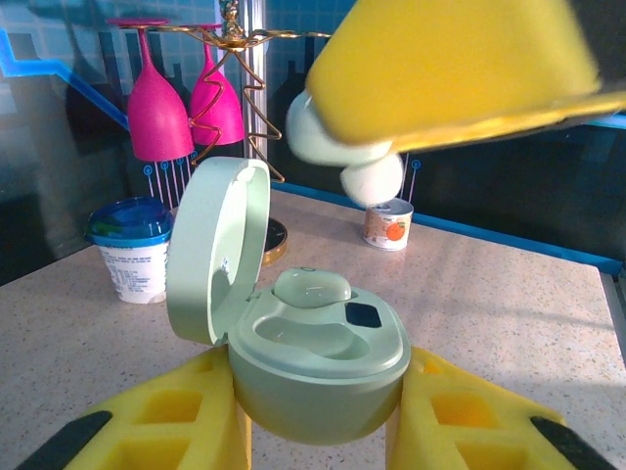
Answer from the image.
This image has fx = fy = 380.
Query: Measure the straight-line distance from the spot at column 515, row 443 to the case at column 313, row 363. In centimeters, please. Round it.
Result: About 3 cm
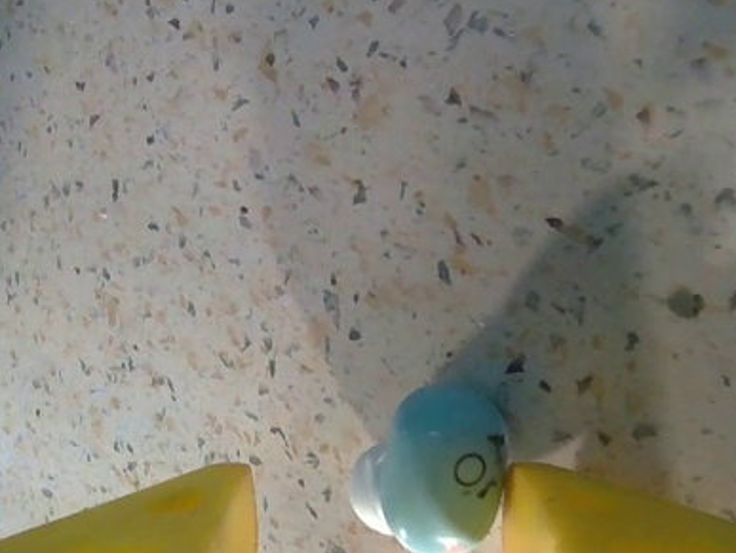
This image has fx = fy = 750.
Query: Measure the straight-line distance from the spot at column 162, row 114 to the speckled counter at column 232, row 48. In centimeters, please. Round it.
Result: About 2 cm
